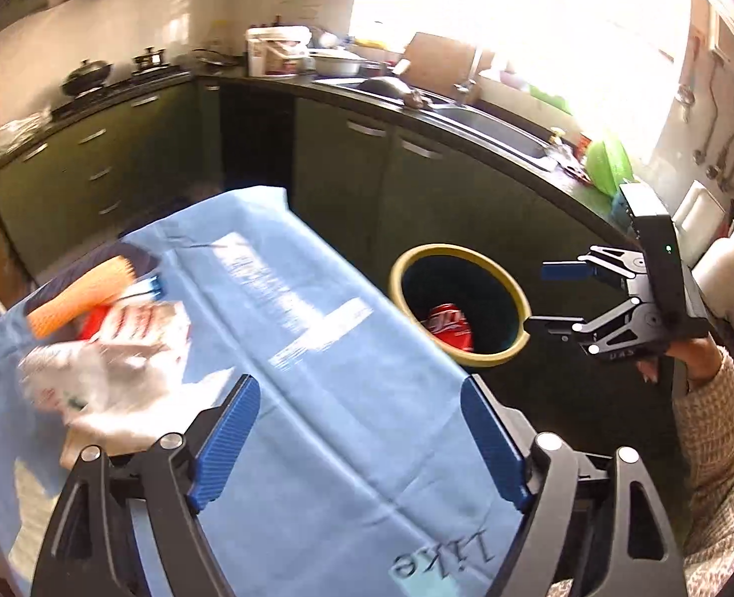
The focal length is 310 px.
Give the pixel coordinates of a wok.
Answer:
[85,76]

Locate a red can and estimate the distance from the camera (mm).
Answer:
[450, 327], 498 mm

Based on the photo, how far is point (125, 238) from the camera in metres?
0.311

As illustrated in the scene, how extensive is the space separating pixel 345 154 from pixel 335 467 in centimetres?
87.0

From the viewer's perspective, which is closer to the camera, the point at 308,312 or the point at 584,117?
the point at 308,312

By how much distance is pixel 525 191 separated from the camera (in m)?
0.588

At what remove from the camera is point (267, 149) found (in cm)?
110.1

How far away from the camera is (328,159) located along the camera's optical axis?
0.926 m

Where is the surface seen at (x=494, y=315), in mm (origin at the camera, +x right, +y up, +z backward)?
(224, -29, -508)

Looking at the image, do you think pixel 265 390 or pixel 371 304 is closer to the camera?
pixel 265 390

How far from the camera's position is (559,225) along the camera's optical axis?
57.2 centimetres

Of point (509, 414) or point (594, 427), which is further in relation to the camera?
point (594, 427)

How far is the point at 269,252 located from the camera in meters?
0.360

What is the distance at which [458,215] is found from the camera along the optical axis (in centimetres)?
74.1

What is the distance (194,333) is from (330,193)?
843 mm

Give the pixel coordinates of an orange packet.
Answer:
[79, 294]

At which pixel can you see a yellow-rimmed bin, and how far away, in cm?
[399, 271], 44.7 cm

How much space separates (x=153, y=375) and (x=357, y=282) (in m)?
0.238

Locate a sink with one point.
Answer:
(492, 121)

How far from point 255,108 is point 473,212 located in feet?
3.081

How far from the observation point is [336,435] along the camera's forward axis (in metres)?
0.236

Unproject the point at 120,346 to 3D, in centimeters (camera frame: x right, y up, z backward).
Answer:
(-21.3, -4.1, -20.1)

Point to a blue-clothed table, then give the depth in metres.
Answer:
(323,422), 0.242 metres
